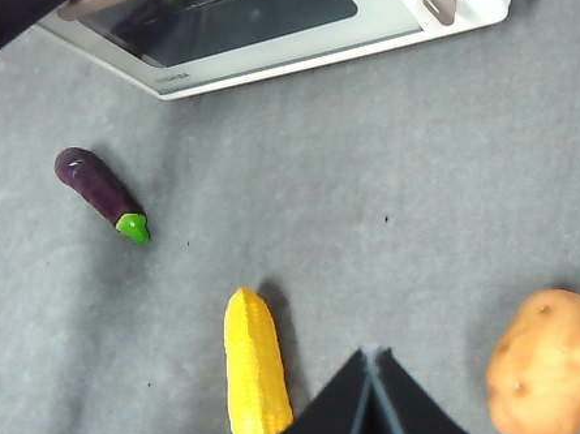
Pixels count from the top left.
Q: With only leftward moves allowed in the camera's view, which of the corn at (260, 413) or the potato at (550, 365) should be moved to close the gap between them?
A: the potato
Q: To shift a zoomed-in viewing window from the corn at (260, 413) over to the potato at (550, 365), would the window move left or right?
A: right
